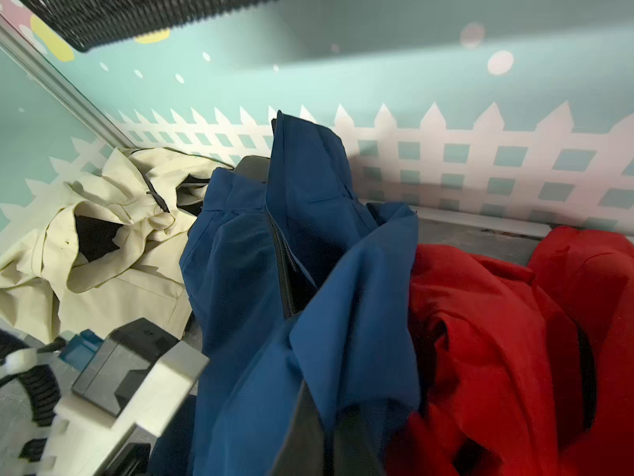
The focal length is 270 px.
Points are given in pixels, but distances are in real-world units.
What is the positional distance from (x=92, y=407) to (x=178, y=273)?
398mm

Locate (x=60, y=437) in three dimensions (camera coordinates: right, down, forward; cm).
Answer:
(-12.4, 9.0, 13.7)

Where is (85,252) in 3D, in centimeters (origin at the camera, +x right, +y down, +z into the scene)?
(-45.1, 2.6, 54.3)

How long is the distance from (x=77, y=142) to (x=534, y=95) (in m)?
0.876

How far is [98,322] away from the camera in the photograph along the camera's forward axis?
477 millimetres

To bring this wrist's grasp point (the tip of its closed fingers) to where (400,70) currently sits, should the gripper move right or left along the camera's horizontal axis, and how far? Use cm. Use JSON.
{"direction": "right", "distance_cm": 9.1}

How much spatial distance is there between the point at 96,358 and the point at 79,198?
595 millimetres

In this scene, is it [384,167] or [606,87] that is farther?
[384,167]

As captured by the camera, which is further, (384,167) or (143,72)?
(143,72)

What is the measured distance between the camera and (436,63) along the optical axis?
0.276 metres

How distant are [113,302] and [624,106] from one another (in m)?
0.717

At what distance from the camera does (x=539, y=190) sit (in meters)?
0.339

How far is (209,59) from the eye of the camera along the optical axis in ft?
1.316

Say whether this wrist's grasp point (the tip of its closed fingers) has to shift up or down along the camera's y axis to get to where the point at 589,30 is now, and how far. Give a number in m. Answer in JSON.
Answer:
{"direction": "up", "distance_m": 0.210}

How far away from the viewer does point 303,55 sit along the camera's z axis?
1.091 ft

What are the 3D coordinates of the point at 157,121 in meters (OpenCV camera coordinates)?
(-0.347, -0.238, 0.594)

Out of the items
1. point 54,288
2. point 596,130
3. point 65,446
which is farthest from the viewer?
point 54,288

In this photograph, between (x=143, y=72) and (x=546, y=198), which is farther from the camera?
(x=143, y=72)

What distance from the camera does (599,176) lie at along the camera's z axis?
11.56 inches

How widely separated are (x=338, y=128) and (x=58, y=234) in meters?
0.502

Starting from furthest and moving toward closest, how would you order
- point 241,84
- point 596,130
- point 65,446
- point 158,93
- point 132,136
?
1. point 132,136
2. point 158,93
3. point 241,84
4. point 596,130
5. point 65,446

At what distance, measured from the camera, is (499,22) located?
8.99 inches

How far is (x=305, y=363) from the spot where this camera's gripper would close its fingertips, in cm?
1.8

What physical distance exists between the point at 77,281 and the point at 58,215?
112 millimetres

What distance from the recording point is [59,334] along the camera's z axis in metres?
0.511

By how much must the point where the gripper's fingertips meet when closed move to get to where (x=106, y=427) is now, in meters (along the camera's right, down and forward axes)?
(-0.101, 0.033, 0.032)

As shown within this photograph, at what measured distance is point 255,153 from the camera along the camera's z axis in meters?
0.540
